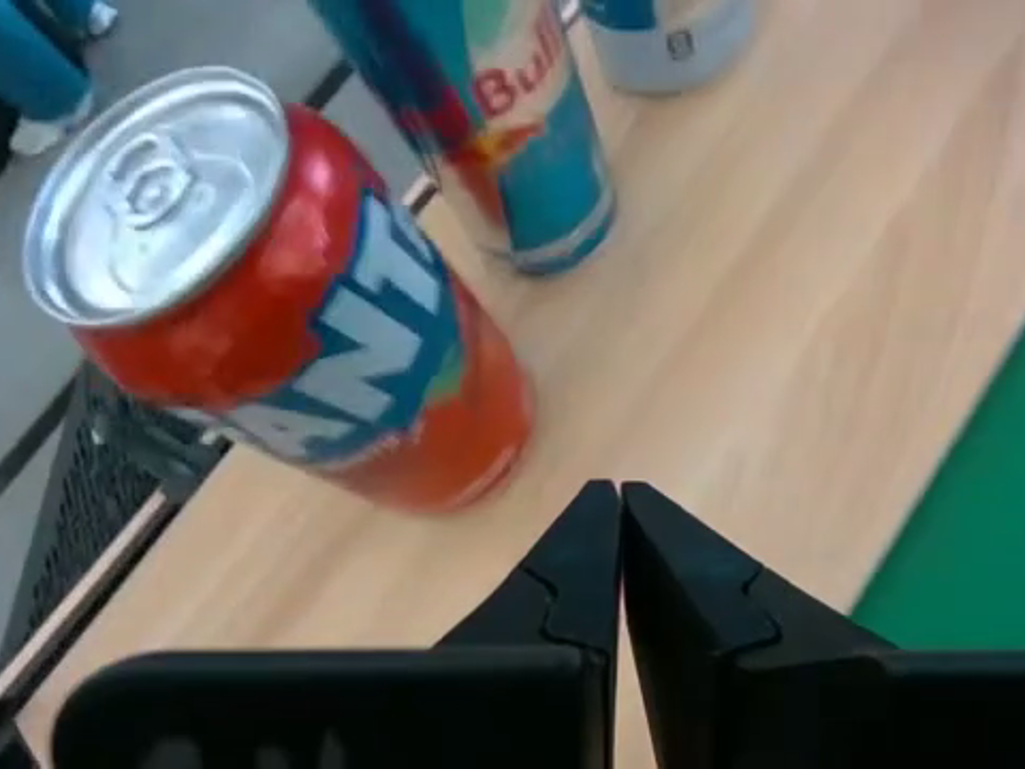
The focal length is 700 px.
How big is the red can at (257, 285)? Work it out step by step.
Physical size ≈ 12.8 cm
Endpoints: (94, 122), (473, 501)
Size in the image = sqrt((473 - 94)^2 + (501 - 122)^2) = 536 px
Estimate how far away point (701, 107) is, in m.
0.250
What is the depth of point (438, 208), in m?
0.267
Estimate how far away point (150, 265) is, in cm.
11.8
